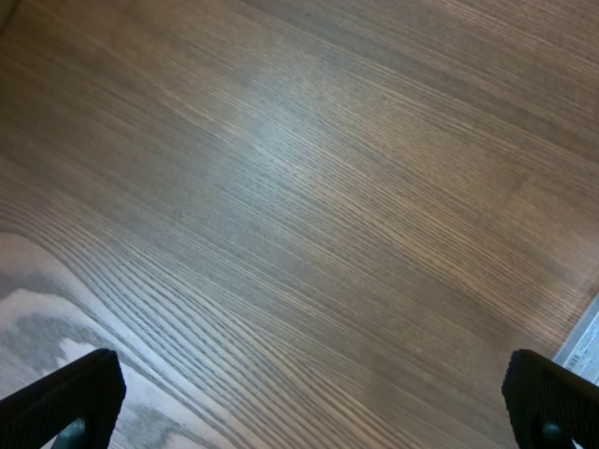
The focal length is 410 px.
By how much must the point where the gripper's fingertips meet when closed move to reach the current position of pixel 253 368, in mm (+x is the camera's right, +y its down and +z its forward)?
(-42, 88, 249)

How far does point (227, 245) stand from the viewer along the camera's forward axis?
0.350 meters

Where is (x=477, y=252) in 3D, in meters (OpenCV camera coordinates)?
(0.140, 0.022, 0.313)

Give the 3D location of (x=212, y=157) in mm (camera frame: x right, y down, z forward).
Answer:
(-75, -58, 355)

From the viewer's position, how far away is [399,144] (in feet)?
1.071

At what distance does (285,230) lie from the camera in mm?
341

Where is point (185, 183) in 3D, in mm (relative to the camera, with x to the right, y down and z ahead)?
(-99, -35, 359)

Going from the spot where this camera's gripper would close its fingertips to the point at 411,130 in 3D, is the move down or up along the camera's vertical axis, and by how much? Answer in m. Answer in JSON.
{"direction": "up", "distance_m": 0.110}

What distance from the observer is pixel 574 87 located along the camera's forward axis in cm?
30.3

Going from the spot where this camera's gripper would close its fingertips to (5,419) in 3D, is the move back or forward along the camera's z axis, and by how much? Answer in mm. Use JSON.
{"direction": "back", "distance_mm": 31}

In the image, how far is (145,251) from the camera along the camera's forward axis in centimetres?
36.4

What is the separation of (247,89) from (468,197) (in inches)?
8.09

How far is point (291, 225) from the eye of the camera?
0.341 meters

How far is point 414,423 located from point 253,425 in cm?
13.4

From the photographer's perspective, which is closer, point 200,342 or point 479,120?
point 479,120

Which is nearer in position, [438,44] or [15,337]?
[438,44]

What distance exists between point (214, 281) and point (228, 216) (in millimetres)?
57

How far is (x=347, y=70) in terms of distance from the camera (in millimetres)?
336

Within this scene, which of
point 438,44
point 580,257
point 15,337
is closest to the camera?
point 580,257

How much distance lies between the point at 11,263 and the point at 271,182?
26.0 cm

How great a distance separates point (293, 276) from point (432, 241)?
0.382 feet

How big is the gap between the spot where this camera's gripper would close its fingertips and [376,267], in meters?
0.239

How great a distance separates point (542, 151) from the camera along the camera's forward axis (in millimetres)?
306

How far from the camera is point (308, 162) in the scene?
13.36 inches

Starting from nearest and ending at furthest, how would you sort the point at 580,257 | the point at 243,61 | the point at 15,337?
the point at 580,257 → the point at 243,61 → the point at 15,337

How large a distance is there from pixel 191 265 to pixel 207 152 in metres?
0.098

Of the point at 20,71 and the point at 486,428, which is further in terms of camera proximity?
the point at 20,71
